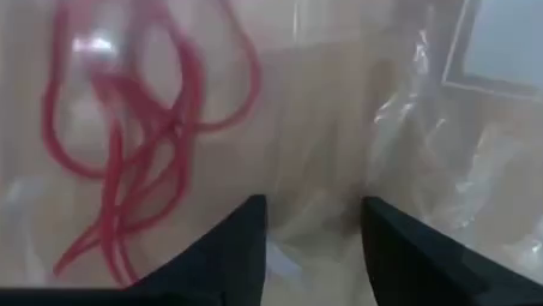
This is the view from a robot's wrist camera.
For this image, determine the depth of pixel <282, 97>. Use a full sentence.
Measured from the camera, pixel <282, 97> is 0.11 m away.
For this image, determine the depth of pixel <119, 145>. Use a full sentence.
Measured from the camera, pixel <119, 145> is 0.11 m away.
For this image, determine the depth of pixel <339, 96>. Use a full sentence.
Measured from the camera, pixel <339, 96> is 0.11 m away.
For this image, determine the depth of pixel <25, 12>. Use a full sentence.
Measured from the camera, pixel <25, 12> is 0.10 m away.
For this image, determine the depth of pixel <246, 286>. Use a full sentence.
Measured from the camera, pixel <246, 286> is 0.09 m away.
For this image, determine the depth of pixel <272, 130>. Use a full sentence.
Measured from the camera, pixel <272, 130> is 0.11 m away.
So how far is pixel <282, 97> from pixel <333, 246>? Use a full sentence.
The vector from pixel <282, 97> to pixel <333, 246> has a length of 0.04 m.
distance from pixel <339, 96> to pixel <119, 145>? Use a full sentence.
The estimated distance from pixel <119, 145> to pixel <339, 96> is 0.06 m.
